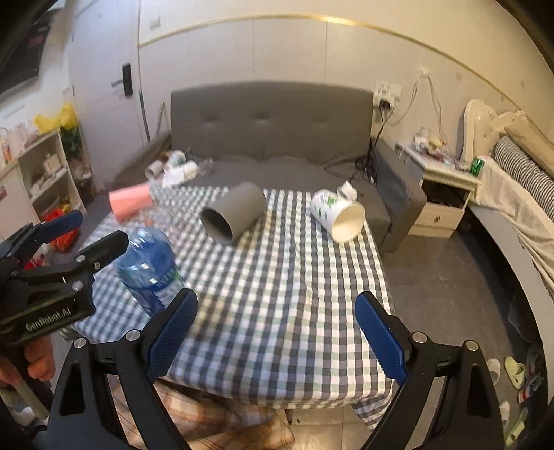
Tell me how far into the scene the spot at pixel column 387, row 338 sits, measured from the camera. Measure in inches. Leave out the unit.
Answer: 2.7
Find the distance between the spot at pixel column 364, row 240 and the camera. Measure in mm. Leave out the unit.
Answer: 353
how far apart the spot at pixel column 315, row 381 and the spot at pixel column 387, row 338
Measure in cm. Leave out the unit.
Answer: 16.2
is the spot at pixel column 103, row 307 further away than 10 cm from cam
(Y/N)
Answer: Y
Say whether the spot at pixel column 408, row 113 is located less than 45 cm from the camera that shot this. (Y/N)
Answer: N
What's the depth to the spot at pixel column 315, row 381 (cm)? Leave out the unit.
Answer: 18.4
